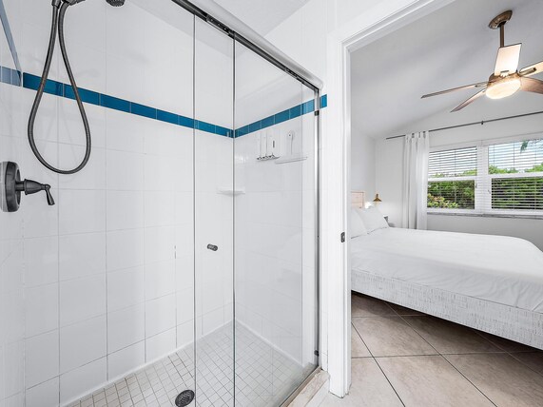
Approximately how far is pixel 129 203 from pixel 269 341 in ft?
3.82

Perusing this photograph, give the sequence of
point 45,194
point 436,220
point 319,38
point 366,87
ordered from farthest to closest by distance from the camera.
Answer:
point 436,220 → point 366,87 → point 319,38 → point 45,194

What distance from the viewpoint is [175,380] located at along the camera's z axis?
4.37 feet

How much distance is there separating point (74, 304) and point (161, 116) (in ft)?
3.85

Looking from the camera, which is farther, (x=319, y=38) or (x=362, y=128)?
(x=362, y=128)

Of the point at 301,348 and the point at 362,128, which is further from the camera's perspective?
the point at 362,128

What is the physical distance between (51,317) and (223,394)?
3.07 ft

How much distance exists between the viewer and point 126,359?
4.53 ft

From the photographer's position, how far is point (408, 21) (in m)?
1.09

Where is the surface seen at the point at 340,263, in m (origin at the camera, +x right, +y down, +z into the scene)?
(0.39, 0.34, 1.27)

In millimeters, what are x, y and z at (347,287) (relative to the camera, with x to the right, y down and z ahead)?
(429, 472, 1281)

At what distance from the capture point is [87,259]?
1.25 meters

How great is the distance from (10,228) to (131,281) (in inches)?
40.1

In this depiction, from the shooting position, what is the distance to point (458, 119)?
3876mm

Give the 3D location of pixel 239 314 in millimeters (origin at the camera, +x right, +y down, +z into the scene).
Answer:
(-169, 586, 1221)

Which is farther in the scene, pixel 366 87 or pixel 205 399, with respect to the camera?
pixel 366 87

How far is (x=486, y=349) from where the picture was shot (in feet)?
5.57

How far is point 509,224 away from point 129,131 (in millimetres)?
4992

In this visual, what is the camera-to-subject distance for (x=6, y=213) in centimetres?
45

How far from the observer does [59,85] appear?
1151 mm

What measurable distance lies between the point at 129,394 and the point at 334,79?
2.05m

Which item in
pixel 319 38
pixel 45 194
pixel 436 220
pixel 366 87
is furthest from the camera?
pixel 436 220

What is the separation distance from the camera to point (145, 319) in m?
1.46
